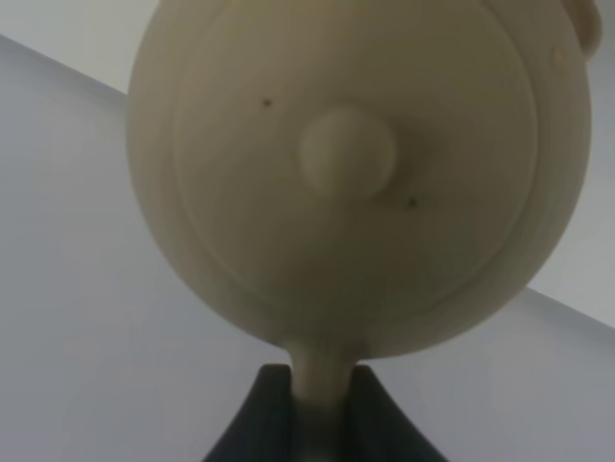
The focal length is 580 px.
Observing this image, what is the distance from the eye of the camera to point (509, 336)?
314mm

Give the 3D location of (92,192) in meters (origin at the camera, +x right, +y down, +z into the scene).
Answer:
(-0.120, -0.020, 0.330)

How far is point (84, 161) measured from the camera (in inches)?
12.88

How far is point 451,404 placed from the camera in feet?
1.073

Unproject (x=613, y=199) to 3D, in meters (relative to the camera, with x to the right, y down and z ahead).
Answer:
(0.128, -0.012, 0.246)

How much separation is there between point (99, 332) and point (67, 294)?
0.029 meters

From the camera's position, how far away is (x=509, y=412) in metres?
0.322

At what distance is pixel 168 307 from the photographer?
34.2cm

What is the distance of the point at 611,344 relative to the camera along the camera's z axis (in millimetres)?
309

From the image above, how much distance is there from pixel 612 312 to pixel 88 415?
0.296 meters

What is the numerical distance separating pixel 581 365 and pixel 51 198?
0.998 feet

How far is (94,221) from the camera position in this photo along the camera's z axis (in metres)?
0.334

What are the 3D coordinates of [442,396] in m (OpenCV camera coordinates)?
(0.076, 0.093, 0.327)

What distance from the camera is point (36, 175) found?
33.4 cm

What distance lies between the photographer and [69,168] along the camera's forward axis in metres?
0.329

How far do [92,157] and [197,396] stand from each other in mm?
151

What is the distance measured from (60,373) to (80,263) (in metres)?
0.070
